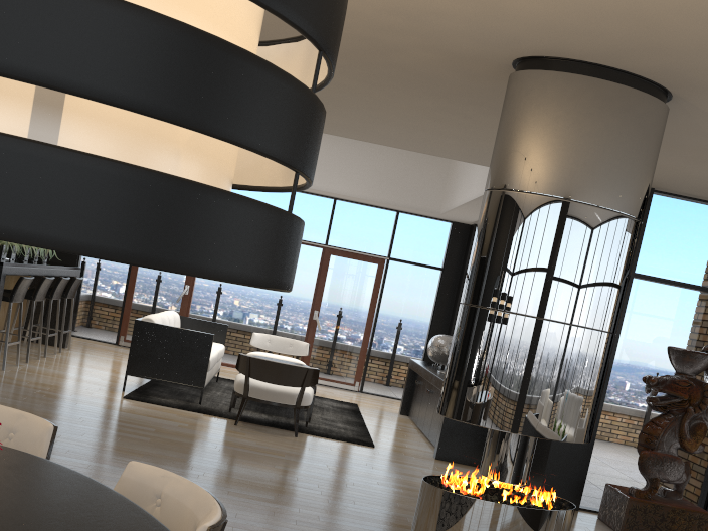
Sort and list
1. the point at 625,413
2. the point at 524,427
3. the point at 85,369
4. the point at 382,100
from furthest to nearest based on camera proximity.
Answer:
the point at 85,369 → the point at 625,413 → the point at 382,100 → the point at 524,427

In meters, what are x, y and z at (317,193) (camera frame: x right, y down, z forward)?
(-0.54, -1.03, 13.14)

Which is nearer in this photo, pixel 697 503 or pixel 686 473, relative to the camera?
pixel 686 473

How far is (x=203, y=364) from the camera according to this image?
8863mm

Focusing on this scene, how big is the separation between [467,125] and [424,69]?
132 cm

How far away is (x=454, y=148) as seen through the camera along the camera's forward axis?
24.5ft

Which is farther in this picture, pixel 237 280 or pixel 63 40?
pixel 237 280

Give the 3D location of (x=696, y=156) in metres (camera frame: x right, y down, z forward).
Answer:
(2.23, -0.70, 6.08)

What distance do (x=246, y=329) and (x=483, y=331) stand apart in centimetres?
1070

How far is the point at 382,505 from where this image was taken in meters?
6.15

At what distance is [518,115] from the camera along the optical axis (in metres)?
4.58

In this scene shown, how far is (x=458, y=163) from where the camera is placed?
1206 centimetres

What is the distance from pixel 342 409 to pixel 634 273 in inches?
172

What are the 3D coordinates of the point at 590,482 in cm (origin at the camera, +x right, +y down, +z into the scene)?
(203, 185, 755)

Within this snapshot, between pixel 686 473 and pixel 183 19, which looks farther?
pixel 686 473

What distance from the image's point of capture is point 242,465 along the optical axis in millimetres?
6533

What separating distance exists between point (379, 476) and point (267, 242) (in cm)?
671

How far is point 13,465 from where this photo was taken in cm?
240

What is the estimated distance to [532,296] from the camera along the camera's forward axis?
4473mm

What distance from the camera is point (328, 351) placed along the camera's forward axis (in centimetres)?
1308

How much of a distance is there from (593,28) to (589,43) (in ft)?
0.70

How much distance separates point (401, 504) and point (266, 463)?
1.15 m

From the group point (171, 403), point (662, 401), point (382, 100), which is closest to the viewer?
point (382, 100)
